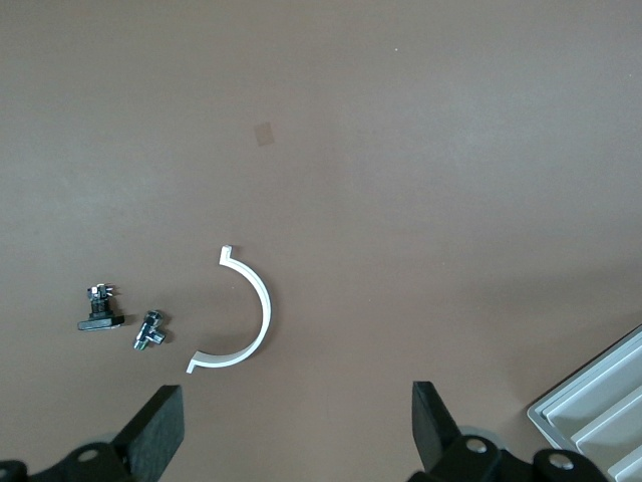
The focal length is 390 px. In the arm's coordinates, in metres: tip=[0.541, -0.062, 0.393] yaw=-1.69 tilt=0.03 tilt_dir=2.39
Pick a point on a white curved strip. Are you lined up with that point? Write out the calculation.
White curved strip: pixel (206, 360)
Going straight down, the gripper lands at: (323, 256)
Gap right in the picture: about -0.174 m
Gap up in the picture: about -0.148 m
Picture right, in the arm's axes = (cos(yaw), sin(yaw)) = (cos(-1.69), sin(-1.69)) = (-0.119, -0.993)
Picture up, in the arm's axes = (-sin(yaw), cos(yaw)) = (0.993, -0.119)
Move = gap right * picture right + gap up * picture up = -0.174 * (-0.119, -0.993) + (-0.148) * (0.993, -0.119) = (-0.126, 0.190) m
Target = tip + move = (0.541, -0.062) + (-0.126, 0.190) = (0.415, 0.128) m
Length of the move = sqrt((-0.126)^2 + 0.190^2) = 0.228 m
Lined up (within 0.02 m)? 0.228 >= 0.02, so no
